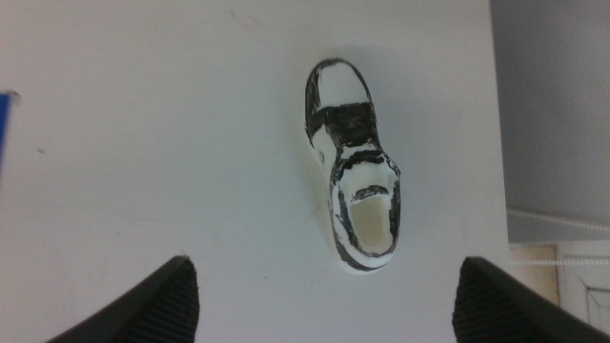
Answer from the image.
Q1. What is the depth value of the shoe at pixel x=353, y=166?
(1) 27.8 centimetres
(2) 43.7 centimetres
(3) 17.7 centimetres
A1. (1)

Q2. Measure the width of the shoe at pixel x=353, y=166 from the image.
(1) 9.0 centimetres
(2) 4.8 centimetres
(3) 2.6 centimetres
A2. (2)

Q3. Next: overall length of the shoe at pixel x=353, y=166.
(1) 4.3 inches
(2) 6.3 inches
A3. (2)

